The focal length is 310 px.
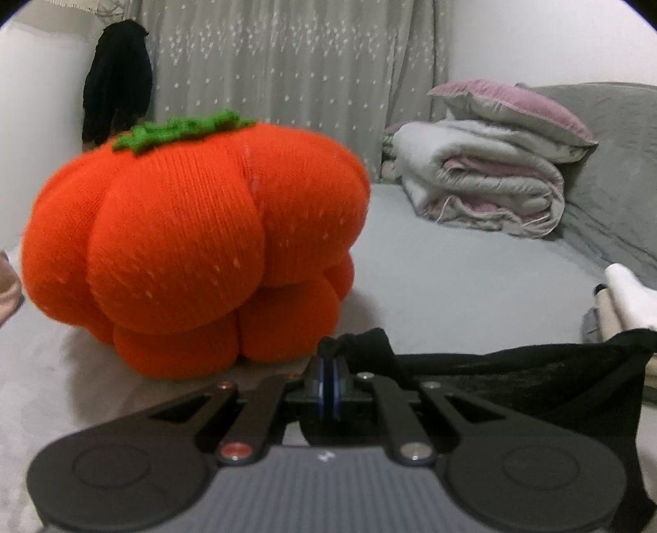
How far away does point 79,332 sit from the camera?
1.043 feet

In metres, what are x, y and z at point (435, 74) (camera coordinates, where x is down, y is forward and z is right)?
(-1.642, 1.810, 0.832)

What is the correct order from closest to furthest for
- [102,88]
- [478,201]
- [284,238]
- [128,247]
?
[128,247], [284,238], [478,201], [102,88]

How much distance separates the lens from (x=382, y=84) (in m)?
1.80

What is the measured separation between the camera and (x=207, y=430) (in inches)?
2.76

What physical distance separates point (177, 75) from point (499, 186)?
2.14 metres

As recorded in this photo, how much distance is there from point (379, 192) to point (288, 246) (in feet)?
3.38

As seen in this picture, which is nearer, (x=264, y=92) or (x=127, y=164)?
(x=127, y=164)

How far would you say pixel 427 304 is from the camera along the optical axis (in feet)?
1.46

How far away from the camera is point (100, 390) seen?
0.25 m

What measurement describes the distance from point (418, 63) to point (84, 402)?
2.55 metres

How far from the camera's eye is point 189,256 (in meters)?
0.17

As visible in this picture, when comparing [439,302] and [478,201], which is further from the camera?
[478,201]

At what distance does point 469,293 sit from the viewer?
0.48m

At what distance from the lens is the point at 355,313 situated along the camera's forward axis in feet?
1.37

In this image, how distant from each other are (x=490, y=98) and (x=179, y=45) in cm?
205.8

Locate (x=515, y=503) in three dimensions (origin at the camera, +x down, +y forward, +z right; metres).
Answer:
(0.038, 0.037, 0.034)

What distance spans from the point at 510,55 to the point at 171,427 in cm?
200.8

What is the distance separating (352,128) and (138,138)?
2.07m

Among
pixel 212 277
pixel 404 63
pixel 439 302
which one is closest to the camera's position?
pixel 212 277

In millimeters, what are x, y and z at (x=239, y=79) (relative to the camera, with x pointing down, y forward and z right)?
(-1447, 1694, -601)

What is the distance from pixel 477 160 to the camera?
29.20 inches

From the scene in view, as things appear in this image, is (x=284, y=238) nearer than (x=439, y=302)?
Yes
